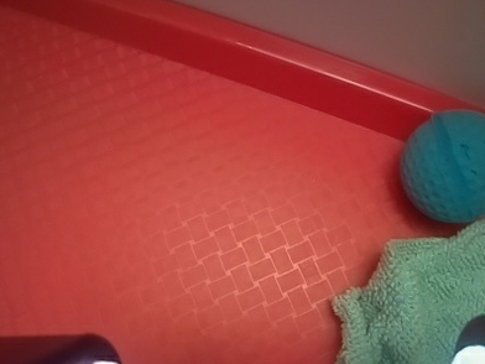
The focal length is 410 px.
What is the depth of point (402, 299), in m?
0.12
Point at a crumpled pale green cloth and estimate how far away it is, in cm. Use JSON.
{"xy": [434, 326], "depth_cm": 13.0}
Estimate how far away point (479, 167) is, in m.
0.13
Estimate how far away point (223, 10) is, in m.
0.17
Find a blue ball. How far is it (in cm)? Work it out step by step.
Pixel: (457, 165)
Edge pixels: (459, 110), (459, 223)
Apparent span = 223 − 110 = 113 px
True span ≈ 3.9 cm
Distance from the camera = focal length × true span / apparent span = 410 × 3.9 / 113 = 14.2 cm
